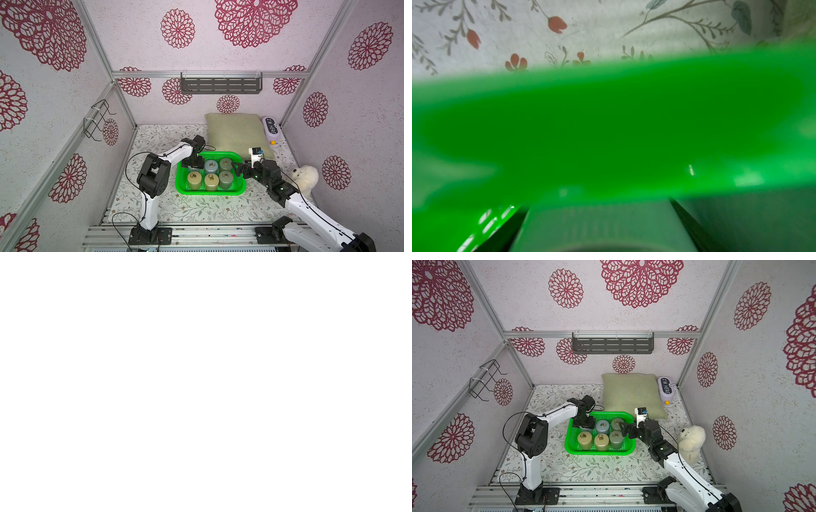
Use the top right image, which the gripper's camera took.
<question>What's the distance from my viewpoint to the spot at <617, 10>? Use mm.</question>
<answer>~91mm</answer>
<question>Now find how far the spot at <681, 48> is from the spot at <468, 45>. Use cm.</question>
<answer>~14.7cm</answer>
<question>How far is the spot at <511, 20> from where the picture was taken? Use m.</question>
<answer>~0.091m</answer>
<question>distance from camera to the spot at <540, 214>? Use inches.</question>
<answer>~2.7in</answer>
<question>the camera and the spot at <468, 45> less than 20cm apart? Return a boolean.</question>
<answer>True</answer>
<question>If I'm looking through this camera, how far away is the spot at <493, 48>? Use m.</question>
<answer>~0.095m</answer>
